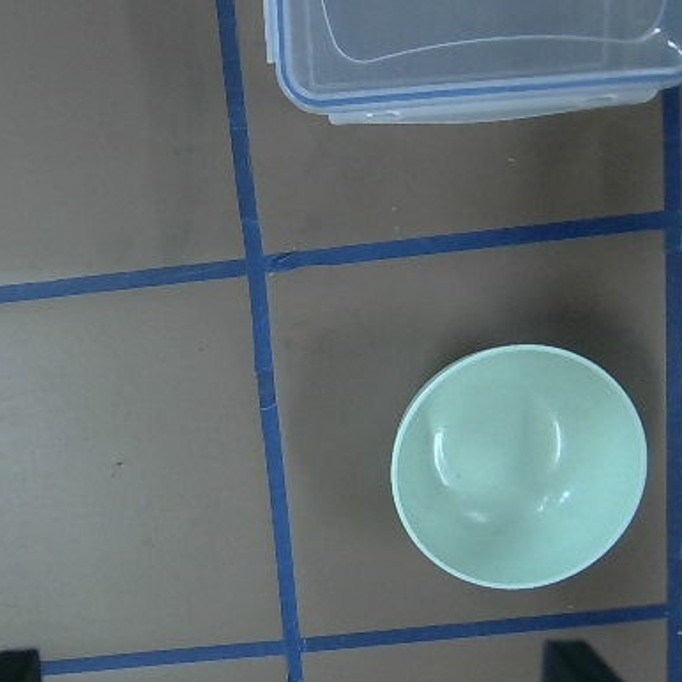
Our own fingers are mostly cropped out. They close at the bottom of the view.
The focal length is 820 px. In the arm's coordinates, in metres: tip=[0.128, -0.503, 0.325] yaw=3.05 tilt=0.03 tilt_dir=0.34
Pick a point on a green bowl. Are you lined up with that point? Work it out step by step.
Green bowl: at (518, 456)
Spot straight below the gripper: (261, 397)
Gap right in the picture ≈ 0.150 m
Gap up in the picture ≈ -0.036 m
Picture right, in the arm's axes = (cos(yaw), sin(yaw)) = (cos(3.05), sin(3.05)) = (-0.996, 0.091)
Picture up, in the arm's axes = (-sin(yaw), cos(yaw)) = (-0.091, -0.996)
Move = gap right · picture right + gap up · picture up = 0.150 · (-0.996, 0.091) + (-0.036) · (-0.091, -0.996) = (-0.146, 0.050) m
Target = tip + move = (0.128, -0.503) + (-0.146, 0.050) = (-0.018, -0.453) m
Distance to move = √((-0.146)² + 0.050²) = 0.154 m
Lined up (within 0.02 m)? 0.154 ≥ 0.02, so no
